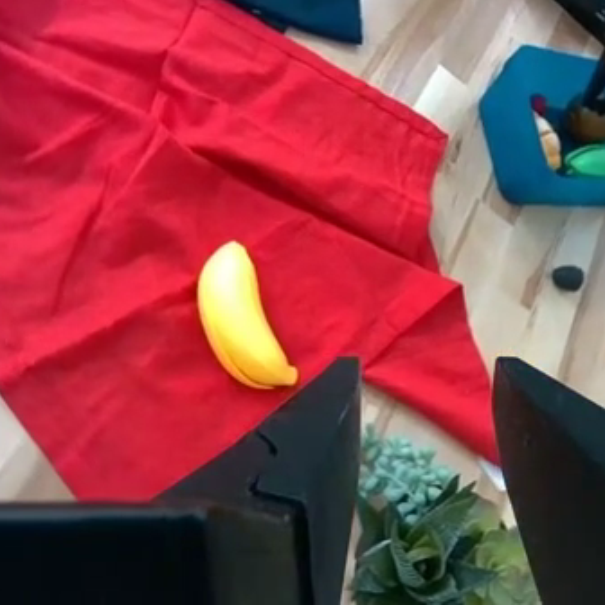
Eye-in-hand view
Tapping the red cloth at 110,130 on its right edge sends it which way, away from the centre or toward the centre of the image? Away from the centre.
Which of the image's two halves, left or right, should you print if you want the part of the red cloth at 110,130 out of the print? Right.
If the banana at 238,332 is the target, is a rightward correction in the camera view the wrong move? Yes.
